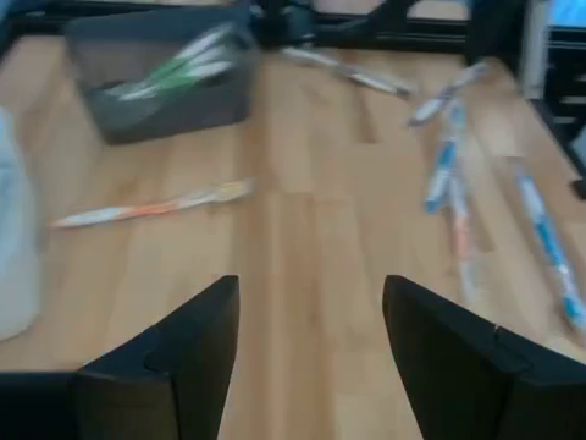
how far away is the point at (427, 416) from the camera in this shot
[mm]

82

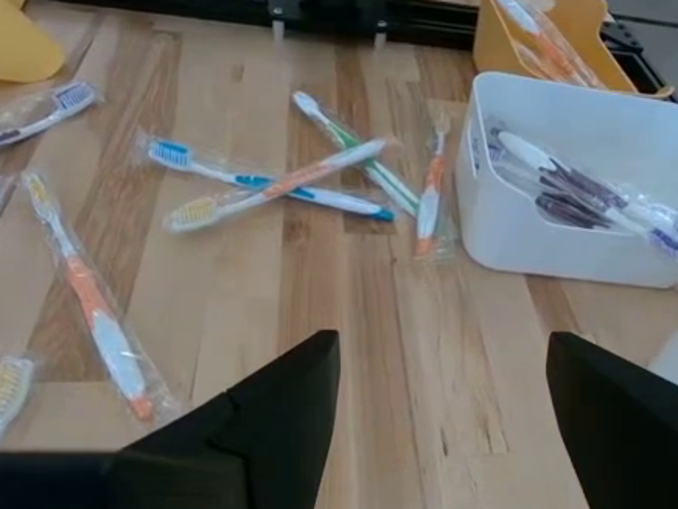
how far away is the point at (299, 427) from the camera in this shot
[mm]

78

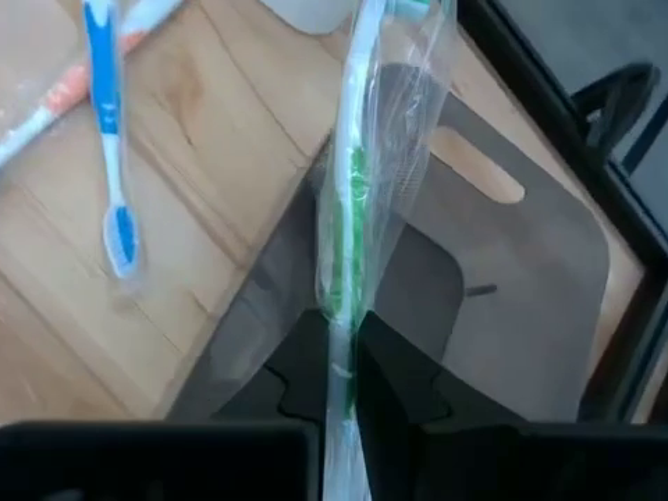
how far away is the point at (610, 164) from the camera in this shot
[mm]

343

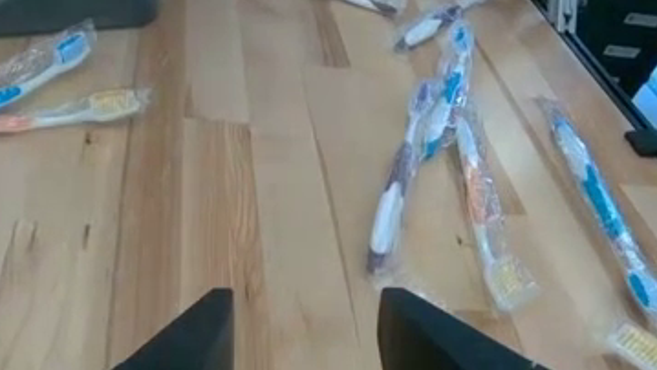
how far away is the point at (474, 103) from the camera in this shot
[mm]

486

